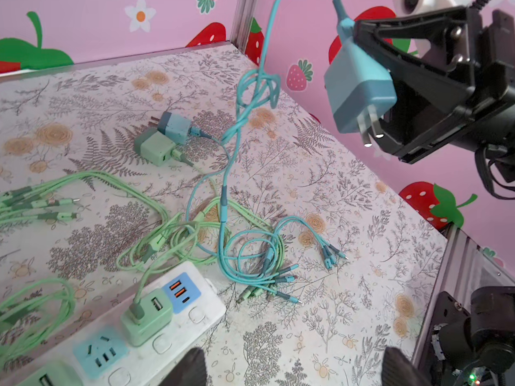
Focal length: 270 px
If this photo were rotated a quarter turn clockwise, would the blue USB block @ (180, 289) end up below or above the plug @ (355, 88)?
above
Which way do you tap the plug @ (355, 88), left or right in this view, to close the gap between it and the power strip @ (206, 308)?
left
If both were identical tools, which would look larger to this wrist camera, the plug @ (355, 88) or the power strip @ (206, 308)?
the plug
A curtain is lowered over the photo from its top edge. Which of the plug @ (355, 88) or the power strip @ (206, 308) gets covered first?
the plug
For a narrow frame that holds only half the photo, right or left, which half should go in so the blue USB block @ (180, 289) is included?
left
